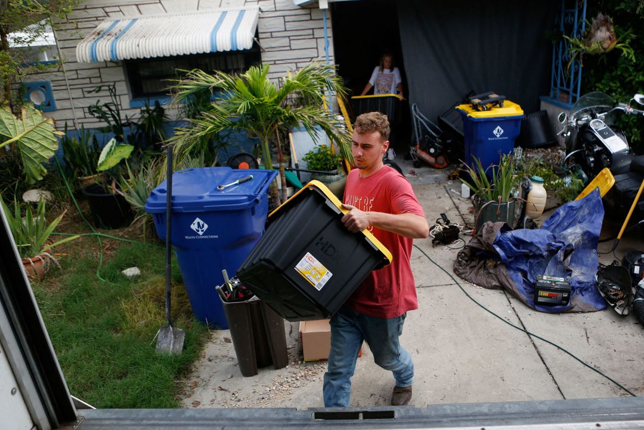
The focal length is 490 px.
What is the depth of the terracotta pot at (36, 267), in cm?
482.8
